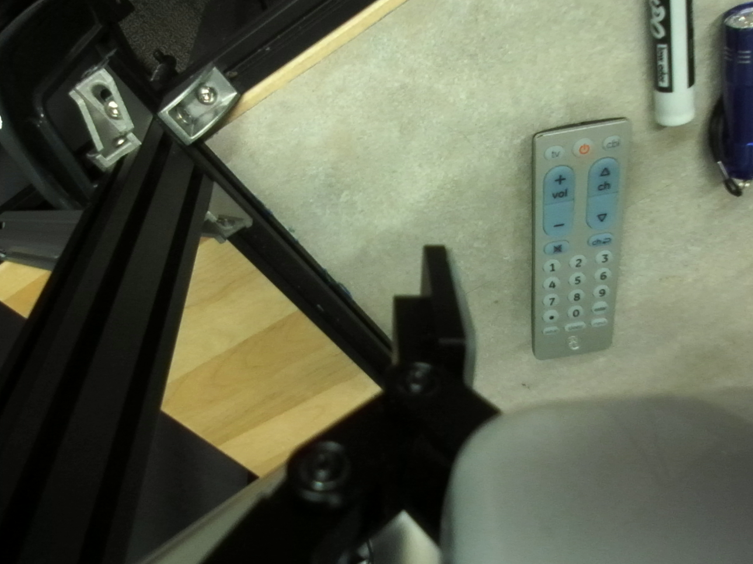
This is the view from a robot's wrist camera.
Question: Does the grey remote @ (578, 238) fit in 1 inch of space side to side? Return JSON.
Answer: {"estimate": false}

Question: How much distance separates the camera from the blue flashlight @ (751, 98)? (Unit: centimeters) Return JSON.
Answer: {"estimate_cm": 29.7}

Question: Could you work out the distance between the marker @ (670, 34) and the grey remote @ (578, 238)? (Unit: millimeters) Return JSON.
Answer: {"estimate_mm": 109}

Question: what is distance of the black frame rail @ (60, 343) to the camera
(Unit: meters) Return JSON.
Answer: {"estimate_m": 0.168}

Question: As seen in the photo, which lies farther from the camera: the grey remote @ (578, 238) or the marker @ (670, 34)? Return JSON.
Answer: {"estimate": "grey remote"}

